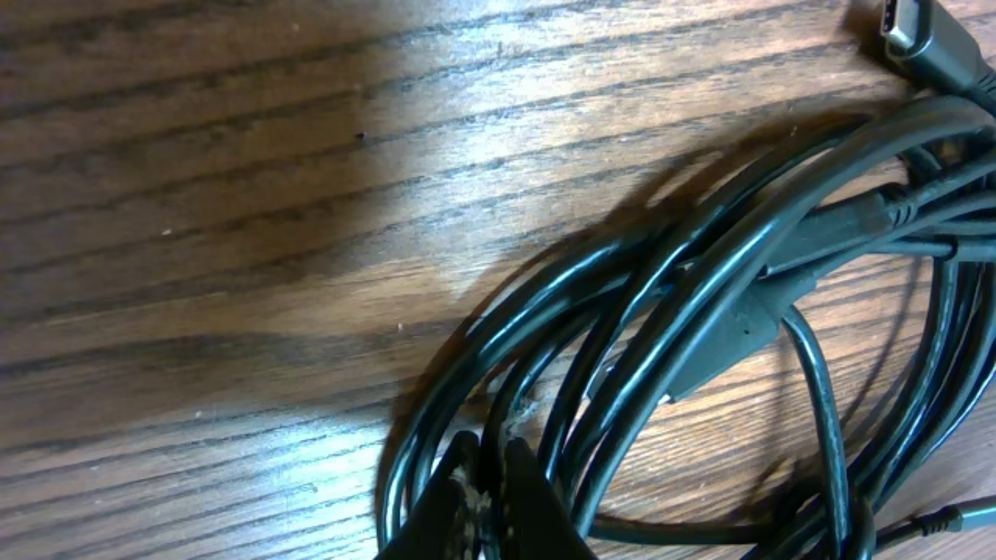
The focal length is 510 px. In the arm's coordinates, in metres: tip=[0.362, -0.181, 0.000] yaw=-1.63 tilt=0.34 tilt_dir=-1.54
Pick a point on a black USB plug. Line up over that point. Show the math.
Black USB plug: pixel (931, 47)
Spot straight below the gripper: (480, 429)
Offset right in the picture ~ 0.084 m
Offset up in the picture ~ 0.072 m
Picture right, in the arm's axes = (cos(yaw), sin(yaw)) = (cos(-1.63), sin(-1.63)) = (-0.059, -0.998)
Picture up, in the arm's axes = (-sin(yaw), cos(yaw)) = (0.998, -0.059)
Move = offset right * picture right + offset up * picture up = 0.084 * (-0.059, -0.998) + 0.072 * (0.998, -0.059) = (0.067, -0.088) m
New position = tip + move = (0.362, -0.181) + (0.067, -0.088) = (0.429, -0.269) m
Length of the move = sqrt(0.067**2 + (-0.088)**2) = 0.111 m
Lined up to begin with (within 0.02 m)? 0.111 >= 0.02, so no
